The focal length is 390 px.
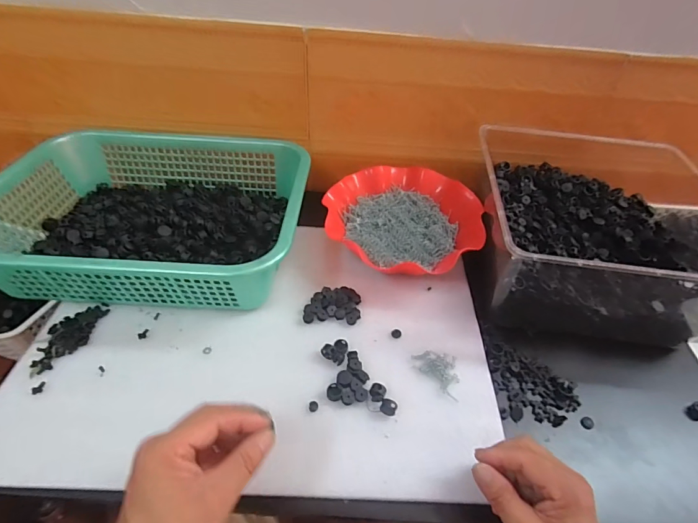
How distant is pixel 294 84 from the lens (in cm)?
58.7

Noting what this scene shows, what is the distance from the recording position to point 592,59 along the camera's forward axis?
0.568m

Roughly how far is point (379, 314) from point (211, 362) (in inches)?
8.12

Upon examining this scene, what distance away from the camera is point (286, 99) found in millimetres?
598

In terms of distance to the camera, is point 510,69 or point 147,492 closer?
point 147,492

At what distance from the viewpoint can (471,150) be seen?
67.9 cm

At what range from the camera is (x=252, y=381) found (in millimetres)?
429

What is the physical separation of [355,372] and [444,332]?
0.424 ft

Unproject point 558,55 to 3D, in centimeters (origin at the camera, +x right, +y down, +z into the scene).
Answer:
(30.2, -29.7, 56.4)

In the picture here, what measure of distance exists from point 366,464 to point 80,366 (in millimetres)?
324

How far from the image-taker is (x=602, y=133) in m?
0.639

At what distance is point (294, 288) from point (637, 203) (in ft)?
1.824

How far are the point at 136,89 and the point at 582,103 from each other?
0.708 meters

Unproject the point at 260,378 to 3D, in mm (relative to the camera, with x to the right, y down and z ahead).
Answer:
(-96, 128, 431)

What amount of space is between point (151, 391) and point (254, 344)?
11.4cm

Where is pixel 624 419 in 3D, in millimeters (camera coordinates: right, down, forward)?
(302, 174, 421)

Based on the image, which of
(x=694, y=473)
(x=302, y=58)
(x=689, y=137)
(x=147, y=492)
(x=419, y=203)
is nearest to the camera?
(x=147, y=492)

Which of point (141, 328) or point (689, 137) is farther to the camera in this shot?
point (689, 137)

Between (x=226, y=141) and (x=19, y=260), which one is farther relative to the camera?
(x=226, y=141)

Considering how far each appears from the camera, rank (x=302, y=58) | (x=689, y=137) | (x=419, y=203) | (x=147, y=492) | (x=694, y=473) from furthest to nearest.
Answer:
1. (x=689, y=137)
2. (x=419, y=203)
3. (x=302, y=58)
4. (x=694, y=473)
5. (x=147, y=492)

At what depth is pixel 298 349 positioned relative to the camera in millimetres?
458

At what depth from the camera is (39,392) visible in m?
0.411

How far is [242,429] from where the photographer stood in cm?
29.6
